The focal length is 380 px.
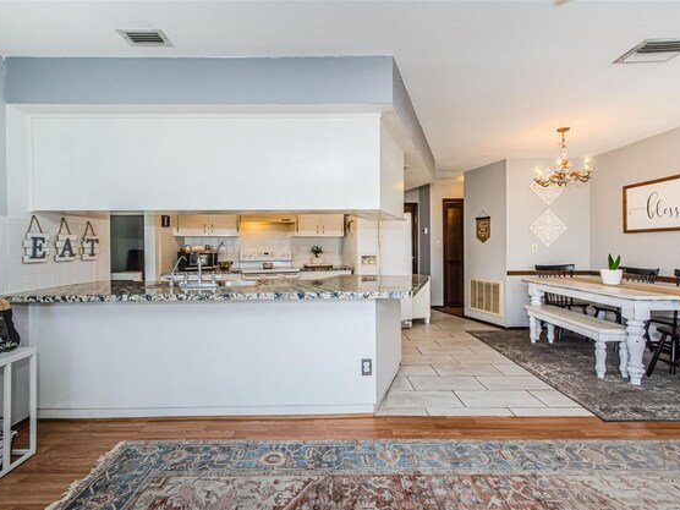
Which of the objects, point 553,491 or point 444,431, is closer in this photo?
point 553,491

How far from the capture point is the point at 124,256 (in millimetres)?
5061

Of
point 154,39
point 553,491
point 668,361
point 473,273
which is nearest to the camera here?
point 553,491

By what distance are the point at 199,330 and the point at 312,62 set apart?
2.01 meters

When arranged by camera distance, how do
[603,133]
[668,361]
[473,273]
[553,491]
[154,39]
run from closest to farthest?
[553,491] → [154,39] → [668,361] → [603,133] → [473,273]

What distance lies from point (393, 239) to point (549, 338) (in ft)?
7.68

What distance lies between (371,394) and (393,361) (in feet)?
2.39

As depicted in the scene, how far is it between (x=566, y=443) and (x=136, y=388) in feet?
9.33

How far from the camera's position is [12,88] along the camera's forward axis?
2497mm

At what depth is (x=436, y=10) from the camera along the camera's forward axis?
2052 millimetres

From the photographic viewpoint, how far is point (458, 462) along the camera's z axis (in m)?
2.12

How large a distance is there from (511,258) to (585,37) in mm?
3584

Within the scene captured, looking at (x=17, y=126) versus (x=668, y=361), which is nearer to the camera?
(x=17, y=126)

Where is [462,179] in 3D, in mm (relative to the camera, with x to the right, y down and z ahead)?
(2294, -1419, 7129)

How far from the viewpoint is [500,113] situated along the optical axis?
11.9 ft

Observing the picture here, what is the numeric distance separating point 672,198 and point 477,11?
11.9 ft

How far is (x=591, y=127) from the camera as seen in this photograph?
410cm

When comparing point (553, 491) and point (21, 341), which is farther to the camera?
point (21, 341)

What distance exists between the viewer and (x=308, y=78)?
8.35ft

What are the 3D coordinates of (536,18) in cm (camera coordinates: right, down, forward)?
(111, -133, 216)

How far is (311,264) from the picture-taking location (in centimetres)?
595

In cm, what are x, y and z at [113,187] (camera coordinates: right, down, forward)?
(-161, -48, 266)

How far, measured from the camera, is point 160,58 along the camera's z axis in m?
2.53
